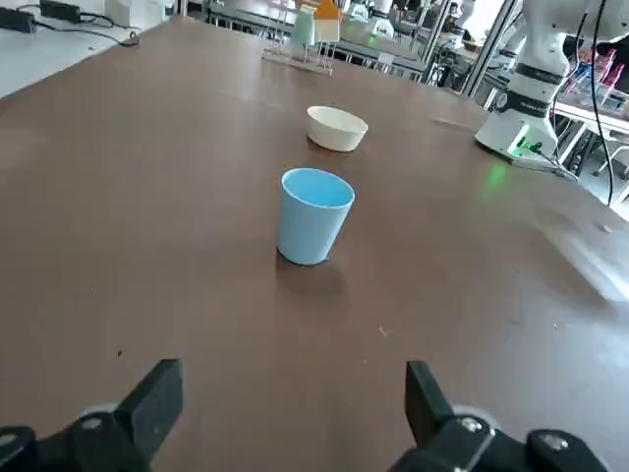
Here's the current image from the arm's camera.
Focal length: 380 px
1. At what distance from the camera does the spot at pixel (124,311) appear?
about 31.1 cm
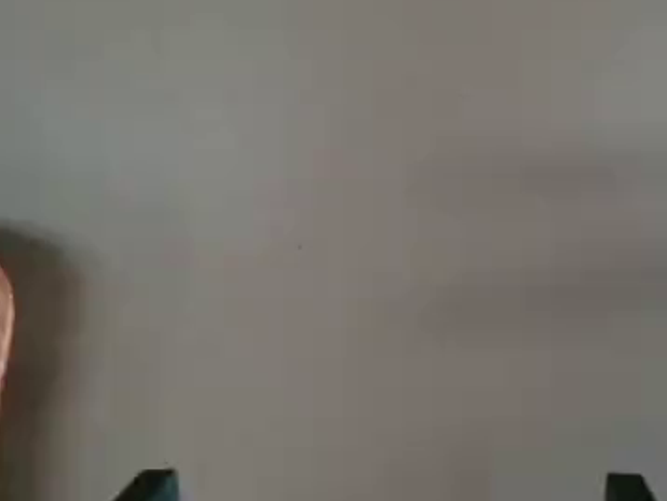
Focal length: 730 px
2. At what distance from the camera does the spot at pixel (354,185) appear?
about 48.5 cm
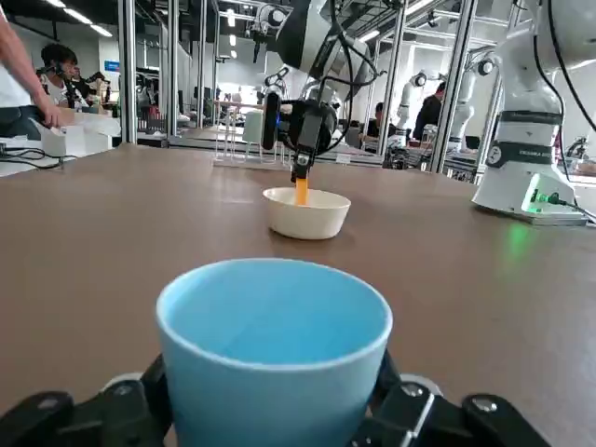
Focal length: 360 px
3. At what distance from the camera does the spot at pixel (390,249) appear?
about 46.3 cm
